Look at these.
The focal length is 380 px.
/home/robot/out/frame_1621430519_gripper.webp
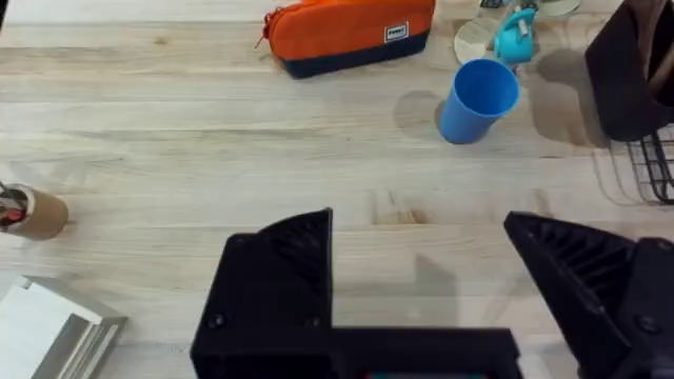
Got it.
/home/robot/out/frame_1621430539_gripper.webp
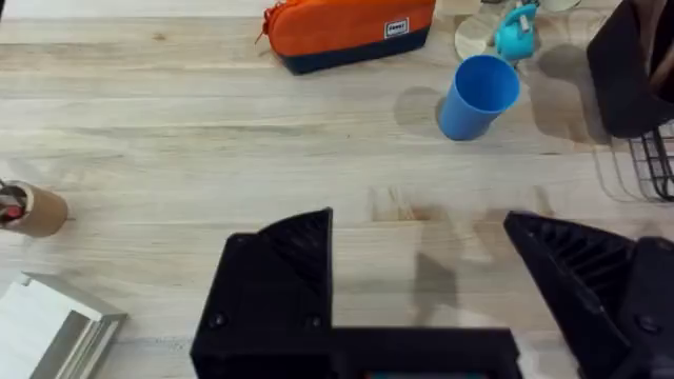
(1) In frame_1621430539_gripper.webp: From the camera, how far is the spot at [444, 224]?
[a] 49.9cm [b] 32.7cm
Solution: [a] 49.9cm
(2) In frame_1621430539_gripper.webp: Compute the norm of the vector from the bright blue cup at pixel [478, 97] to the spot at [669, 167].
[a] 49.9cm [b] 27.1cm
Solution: [b] 27.1cm
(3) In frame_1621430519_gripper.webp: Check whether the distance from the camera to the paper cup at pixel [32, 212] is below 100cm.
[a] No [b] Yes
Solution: [b] Yes
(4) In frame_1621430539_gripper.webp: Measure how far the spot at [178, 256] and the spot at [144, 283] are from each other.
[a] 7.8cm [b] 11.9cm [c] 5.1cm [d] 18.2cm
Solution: [c] 5.1cm
